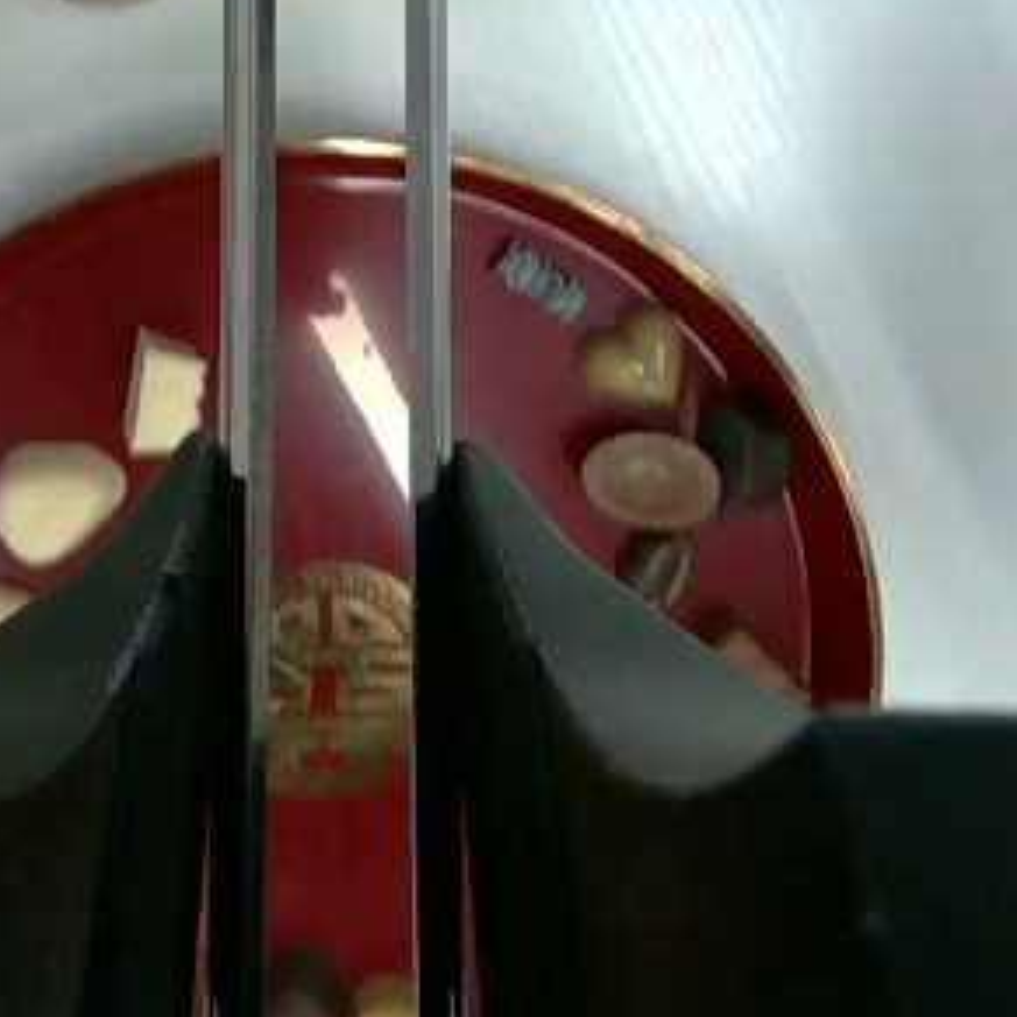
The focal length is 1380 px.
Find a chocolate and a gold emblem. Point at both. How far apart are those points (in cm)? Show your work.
Chocolate: pixel (305, 994), depth ~ 38.4 cm
Gold emblem: pixel (337, 609), depth ~ 37.8 cm
Difference across the image ~ 11.0 cm
Depth difference = 38.4 - 37.8 = 0.6 cm
Total distance = sqrt(difference across the image**2 + depth difference**2) = sqrt(11.0**2 + 0.6**2) = 11.0 cm
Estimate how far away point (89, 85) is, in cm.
35.3
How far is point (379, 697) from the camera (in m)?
0.383
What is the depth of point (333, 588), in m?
0.377
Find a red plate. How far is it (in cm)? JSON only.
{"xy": [8, 358], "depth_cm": 36.0}
